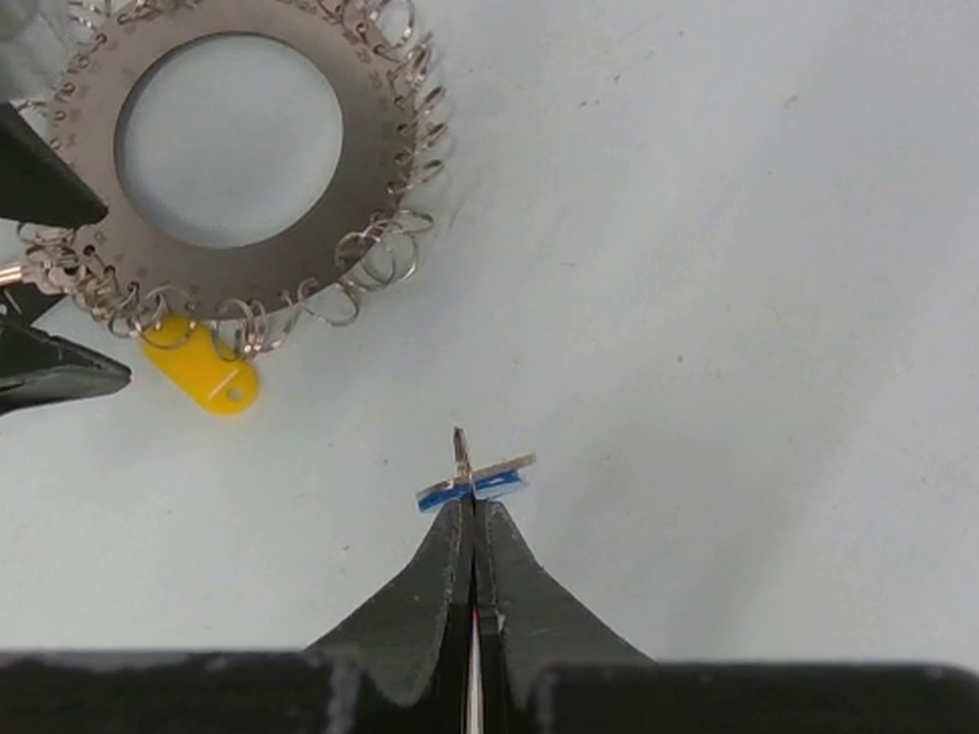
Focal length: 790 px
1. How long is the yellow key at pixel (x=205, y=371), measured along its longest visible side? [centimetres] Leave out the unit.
4.5
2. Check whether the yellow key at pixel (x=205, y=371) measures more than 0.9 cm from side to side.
yep
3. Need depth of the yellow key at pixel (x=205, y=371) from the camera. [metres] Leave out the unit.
0.283
